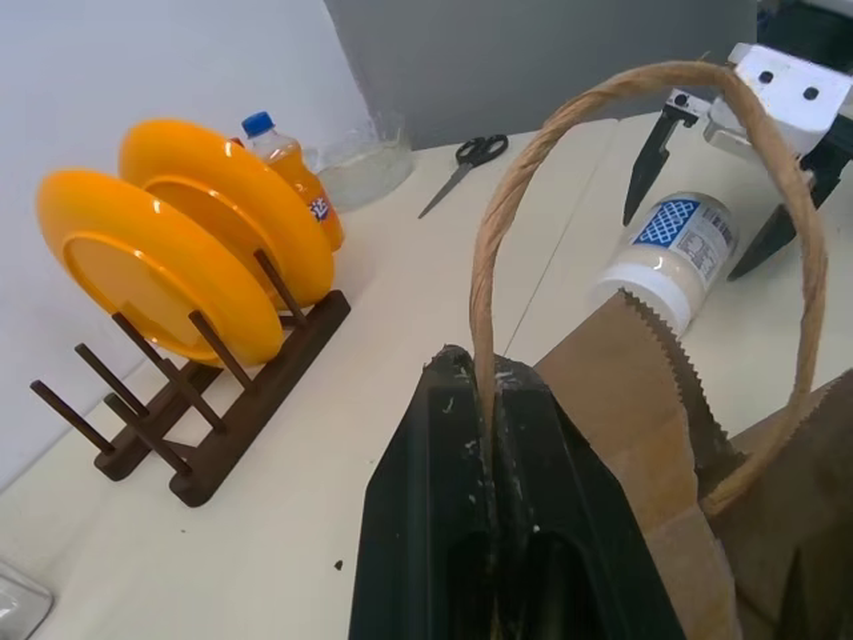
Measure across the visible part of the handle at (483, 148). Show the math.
Real size ≈ 7.3 cm
Edge pixels: (457, 161), (507, 138)
Apparent size = √((507 - 457)² + (161 - 138)²) = 55 px
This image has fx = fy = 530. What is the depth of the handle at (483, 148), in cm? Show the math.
Distance = focal length · real size / apparent size = 530 · 7.3 / 55 = 70.3 cm
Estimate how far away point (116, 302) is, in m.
0.40
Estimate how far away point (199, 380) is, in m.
0.46
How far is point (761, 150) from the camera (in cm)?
8.0
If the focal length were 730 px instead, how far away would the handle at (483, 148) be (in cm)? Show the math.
Distance = focal length · real size / apparent size = 730 · 7.3 / 55 = 96.9 cm
